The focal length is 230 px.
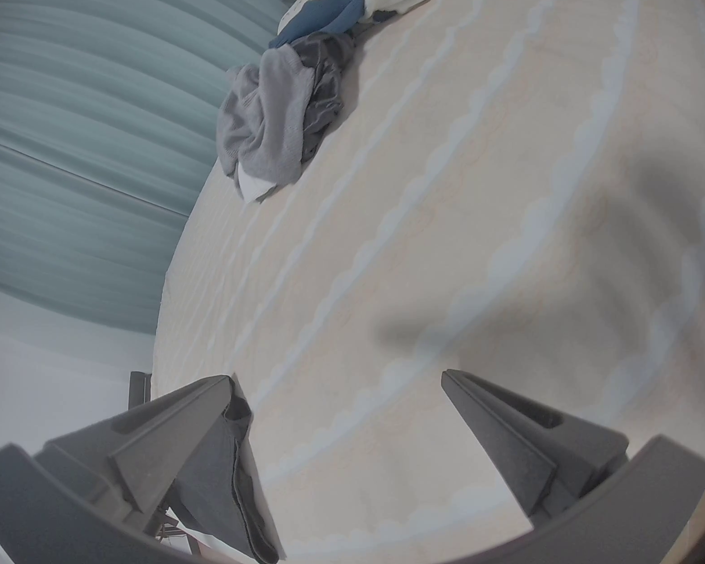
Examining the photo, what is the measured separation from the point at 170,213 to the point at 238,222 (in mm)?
1487

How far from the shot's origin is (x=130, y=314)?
1.725 m

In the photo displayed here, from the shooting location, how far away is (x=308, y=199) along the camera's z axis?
9.39 inches

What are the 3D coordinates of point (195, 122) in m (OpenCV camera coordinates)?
(-0.928, -0.948, 1.019)

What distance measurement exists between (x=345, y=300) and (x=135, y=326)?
2859 mm

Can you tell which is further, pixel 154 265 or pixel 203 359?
pixel 154 265

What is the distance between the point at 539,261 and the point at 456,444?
94 millimetres

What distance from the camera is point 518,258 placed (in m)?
0.101

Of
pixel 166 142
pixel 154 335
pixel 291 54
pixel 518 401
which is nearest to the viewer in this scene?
pixel 518 401

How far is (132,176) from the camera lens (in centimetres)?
102.8

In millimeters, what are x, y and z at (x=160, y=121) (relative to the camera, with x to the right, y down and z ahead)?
(-1123, -933, 907)

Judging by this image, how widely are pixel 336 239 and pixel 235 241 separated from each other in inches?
10.28

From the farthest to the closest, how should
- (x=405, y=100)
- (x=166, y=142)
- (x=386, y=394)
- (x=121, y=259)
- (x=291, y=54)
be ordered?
(x=121, y=259) > (x=166, y=142) > (x=291, y=54) > (x=405, y=100) > (x=386, y=394)

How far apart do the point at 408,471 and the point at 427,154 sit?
0.648 ft

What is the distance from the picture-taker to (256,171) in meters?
0.252

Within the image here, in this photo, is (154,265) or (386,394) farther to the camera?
(154,265)

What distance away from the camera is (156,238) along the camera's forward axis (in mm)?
1399

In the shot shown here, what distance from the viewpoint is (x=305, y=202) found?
0.241 meters

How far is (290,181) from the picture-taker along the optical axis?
265 millimetres

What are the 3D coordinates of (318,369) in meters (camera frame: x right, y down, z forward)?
(-0.025, 0.067, 0.173)

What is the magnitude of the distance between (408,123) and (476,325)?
0.527ft

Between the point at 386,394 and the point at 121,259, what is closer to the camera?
the point at 386,394

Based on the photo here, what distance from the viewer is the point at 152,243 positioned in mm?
1406
